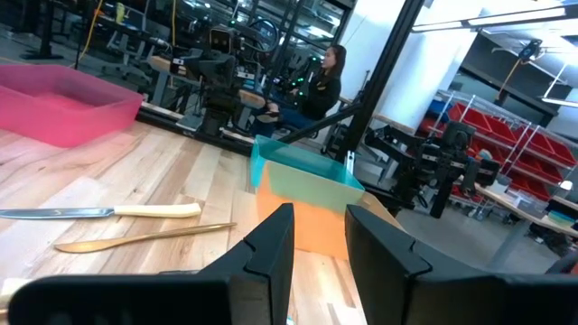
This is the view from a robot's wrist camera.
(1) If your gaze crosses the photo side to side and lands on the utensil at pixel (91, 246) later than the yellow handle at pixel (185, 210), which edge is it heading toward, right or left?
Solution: Left.
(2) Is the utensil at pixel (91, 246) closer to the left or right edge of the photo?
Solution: Left.
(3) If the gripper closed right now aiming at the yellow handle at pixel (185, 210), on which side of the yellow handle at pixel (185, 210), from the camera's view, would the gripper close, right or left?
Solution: Right.
